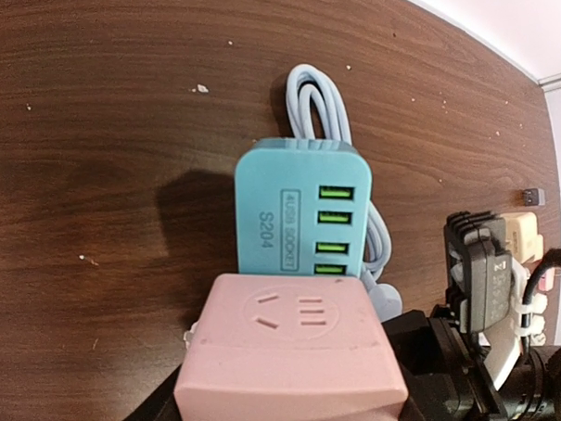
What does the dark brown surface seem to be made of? Wood or wood-effect material
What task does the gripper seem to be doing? Handling a pink socket block
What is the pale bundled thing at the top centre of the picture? A coiled cable
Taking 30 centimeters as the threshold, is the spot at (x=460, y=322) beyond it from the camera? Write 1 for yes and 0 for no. 0
